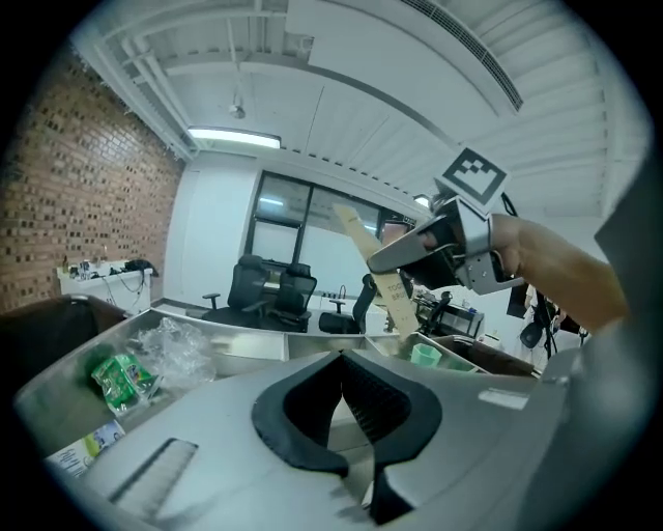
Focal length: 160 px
The spot at pixel (415, 165) is how far from the camera in m? Roughly is fine.
Answer:
~1.9 metres
Could you tell me how far apart the spot at pixel (356, 195) and the spot at pixel (252, 360) really are in m? Roughly is fine.
Answer:
~3.0 metres
Please tell me the depth of the spot at pixel (204, 225) as seen from the camera. Report lengths in m. Roughly is fine.
Answer:
~2.0 metres
Relative to the camera, is the spot at pixel (340, 223) nearer than the spot at pixel (252, 360)?
Answer:
no
Tell me the distance from the viewpoint to the spot at pixel (247, 297). Report lengths in m. Roughly is fine.
Answer:
~1.7 metres
In this picture, how far from the camera is the spot at pixel (341, 266) in m? Roughly is fine.
Answer:
~3.0 metres
How far into the scene is the spot at pixel (356, 195), counting from the camera in m? Roughly is fine.
Answer:
~2.8 metres
